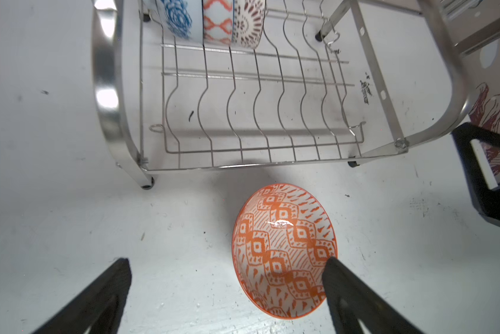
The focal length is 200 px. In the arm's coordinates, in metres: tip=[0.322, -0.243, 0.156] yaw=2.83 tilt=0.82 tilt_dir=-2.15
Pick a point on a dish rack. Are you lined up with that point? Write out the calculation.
Dish rack: pixel (235, 107)
Going straight down, the gripper lands at: (189, 241)
Gap right in the picture ≈ 0.059 m
Gap up in the picture ≈ 0.166 m
Picture right, in the arm's axes = (cos(yaw), sin(yaw)) = (cos(2.83), sin(2.83)) = (-0.952, 0.307)
Picture up, in the arm's axes = (-sin(yaw), cos(yaw)) = (-0.307, -0.952)
Move = gap right × picture right + gap up × picture up = 0.059 × (-0.952, 0.307) + 0.166 × (-0.307, -0.952) = (-0.107, -0.140) m
Goal = tip + move = (0.322, -0.243) + (-0.107, -0.140) = (0.215, -0.383) m
Length of the move = √((-0.107)² + (-0.140)²) = 0.176 m
Lined up (within 0.02 m)? 0.176 ≥ 0.02, so no
